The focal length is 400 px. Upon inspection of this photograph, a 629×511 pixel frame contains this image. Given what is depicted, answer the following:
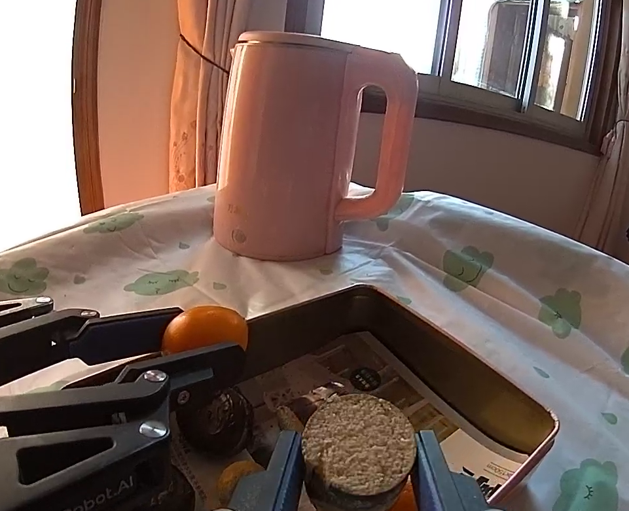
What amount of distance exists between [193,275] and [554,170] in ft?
6.15

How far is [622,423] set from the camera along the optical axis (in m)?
0.20

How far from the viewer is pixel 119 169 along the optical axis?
0.94 meters

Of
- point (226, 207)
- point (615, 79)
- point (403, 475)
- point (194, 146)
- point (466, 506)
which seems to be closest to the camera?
point (466, 506)

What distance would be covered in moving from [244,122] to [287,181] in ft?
0.23

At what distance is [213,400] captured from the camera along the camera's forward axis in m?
0.18

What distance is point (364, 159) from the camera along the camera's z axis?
1259 millimetres

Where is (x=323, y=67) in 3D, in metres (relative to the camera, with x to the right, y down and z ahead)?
(0.004, -0.163, 0.320)

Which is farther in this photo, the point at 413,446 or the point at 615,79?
the point at 615,79

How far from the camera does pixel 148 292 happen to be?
1.053 ft

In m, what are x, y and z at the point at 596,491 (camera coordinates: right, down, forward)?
(0.155, 0.122, 0.151)

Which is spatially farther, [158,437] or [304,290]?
[304,290]

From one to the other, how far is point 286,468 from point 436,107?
4.559 feet

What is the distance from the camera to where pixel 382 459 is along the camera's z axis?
9.5cm

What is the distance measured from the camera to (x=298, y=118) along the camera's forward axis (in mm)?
341

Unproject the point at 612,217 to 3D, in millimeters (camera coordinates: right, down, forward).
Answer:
(1625, -301, 1783)

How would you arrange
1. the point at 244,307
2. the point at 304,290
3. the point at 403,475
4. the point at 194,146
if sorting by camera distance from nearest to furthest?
the point at 403,475, the point at 244,307, the point at 304,290, the point at 194,146

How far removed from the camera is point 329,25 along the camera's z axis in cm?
110.2

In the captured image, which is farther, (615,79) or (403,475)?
(615,79)

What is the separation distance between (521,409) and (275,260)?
0.26 metres

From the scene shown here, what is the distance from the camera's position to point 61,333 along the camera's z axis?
13.4cm

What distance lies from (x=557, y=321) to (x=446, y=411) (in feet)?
0.48

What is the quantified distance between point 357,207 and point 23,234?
38.56 inches
